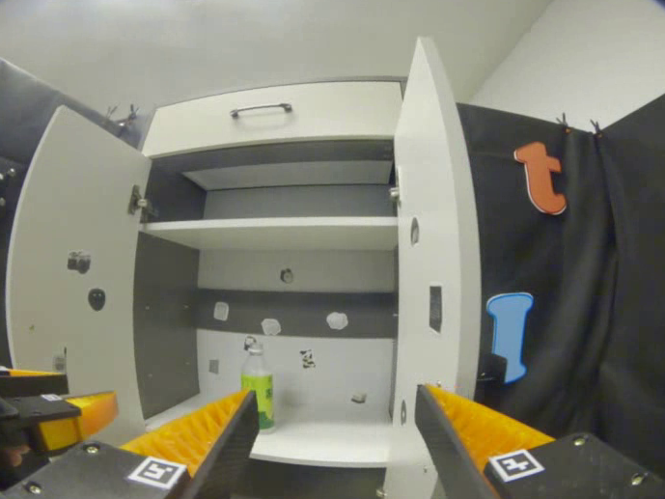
(1) Which of the spot at column 502, row 266 and the spot at column 312, row 480 is at the front, depth-wise? Answer in a sentence.
Solution: Between the spot at column 312, row 480 and the spot at column 502, row 266, the nearer to the camera turns out to be the spot at column 312, row 480.
(2) Guess how far the spot at column 568, row 408 is from the lens. Roughly is fine. Answer in a sentence.
Solution: The range from the camera to the spot at column 568, row 408 is 680mm.
(3) Okay, the spot at column 353, row 277 versus the spot at column 492, row 429: which one's closer to the camera? Answer in a sentence.
Solution: Of the two, the spot at column 353, row 277 and the spot at column 492, row 429, the one nearest the camera is the spot at column 492, row 429.
(4) how far apart the spot at column 213, row 272 and the spot at column 312, row 480
Roughly is fine. Answer in a sentence.
Solution: The 3D distance between the spot at column 213, row 272 and the spot at column 312, row 480 comes to 627mm.
